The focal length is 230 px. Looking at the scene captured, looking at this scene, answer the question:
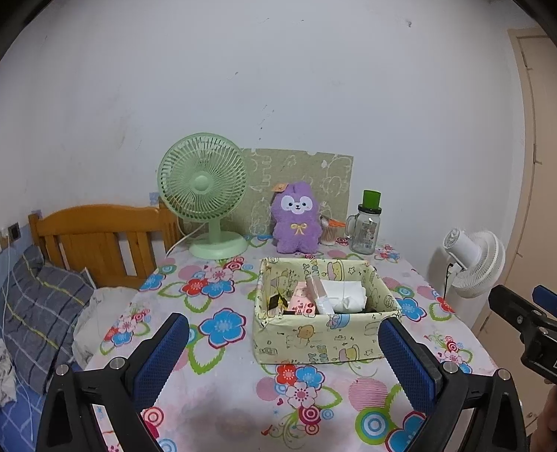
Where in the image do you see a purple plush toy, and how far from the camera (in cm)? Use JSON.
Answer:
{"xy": [297, 219], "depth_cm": 63.0}

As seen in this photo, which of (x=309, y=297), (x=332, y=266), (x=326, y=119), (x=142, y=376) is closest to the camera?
(x=142, y=376)

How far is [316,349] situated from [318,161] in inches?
22.69

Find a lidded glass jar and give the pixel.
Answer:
(367,228)

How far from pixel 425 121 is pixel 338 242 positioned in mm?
567

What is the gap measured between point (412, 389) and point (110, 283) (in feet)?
3.498

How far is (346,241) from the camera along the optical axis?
0.737 meters

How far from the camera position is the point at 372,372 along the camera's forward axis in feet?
0.853

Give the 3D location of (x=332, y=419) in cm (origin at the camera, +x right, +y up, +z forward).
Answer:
(6.5, -23.0, 19.3)

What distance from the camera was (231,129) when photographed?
65.6 centimetres

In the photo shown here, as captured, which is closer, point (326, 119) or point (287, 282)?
point (287, 282)

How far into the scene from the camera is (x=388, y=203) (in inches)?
29.50

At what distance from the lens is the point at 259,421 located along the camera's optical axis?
0.636 feet

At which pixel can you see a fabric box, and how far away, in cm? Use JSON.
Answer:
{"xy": [317, 336], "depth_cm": 25.3}

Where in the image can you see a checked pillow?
[39,306]

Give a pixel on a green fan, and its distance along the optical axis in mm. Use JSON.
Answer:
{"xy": [206, 210], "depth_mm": 514}

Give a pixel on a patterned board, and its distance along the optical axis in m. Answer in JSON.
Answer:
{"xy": [302, 176], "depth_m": 0.715}

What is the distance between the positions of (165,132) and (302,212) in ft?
1.693

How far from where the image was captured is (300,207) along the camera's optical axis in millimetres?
646

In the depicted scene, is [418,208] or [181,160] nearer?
[181,160]

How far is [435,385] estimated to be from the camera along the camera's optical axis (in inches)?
1.94

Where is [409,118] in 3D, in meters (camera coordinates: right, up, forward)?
(0.457, 0.394, 0.647)

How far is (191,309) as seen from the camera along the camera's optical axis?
0.388 metres
